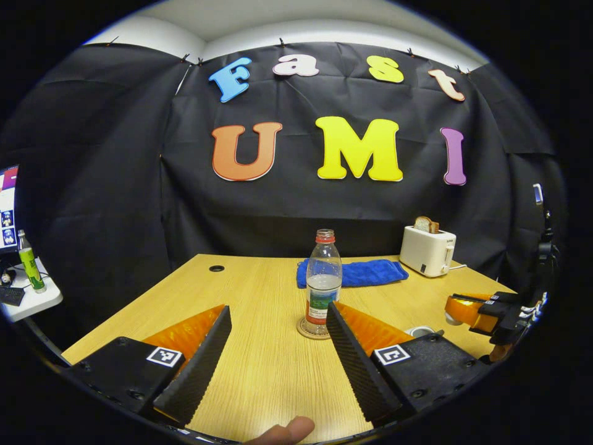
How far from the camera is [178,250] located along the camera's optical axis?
0.726 meters

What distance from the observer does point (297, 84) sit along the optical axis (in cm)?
66.4

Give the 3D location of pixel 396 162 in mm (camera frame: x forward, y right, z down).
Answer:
(662, 393, -262)

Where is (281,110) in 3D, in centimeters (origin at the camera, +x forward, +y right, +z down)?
(69.4, -5.1, -53.0)

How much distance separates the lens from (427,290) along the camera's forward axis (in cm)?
43.2

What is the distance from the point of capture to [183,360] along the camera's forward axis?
59mm

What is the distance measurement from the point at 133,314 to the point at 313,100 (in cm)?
99.0

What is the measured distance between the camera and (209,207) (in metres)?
0.708

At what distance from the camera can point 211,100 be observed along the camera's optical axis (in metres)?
0.693

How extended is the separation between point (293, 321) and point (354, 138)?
0.706 meters

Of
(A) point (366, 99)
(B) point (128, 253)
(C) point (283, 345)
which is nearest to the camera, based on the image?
(C) point (283, 345)

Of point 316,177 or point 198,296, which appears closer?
point 198,296

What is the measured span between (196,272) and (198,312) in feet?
0.748

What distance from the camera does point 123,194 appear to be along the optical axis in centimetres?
50.3

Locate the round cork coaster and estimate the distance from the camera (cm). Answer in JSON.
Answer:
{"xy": [307, 334], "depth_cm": 29.5}

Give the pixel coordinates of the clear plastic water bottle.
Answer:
[323, 281]

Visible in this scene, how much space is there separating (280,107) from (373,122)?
0.389 metres

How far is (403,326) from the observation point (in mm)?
295

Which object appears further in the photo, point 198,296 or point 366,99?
point 366,99
